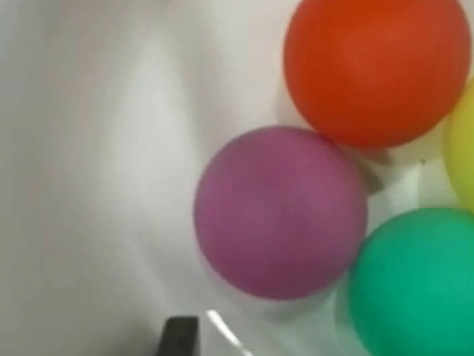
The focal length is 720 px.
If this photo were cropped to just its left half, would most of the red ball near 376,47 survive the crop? No
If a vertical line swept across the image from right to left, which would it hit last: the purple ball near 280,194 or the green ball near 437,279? The purple ball
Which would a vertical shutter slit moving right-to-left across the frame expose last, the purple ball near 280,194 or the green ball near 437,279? The purple ball
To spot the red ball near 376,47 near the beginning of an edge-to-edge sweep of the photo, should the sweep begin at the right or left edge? Right
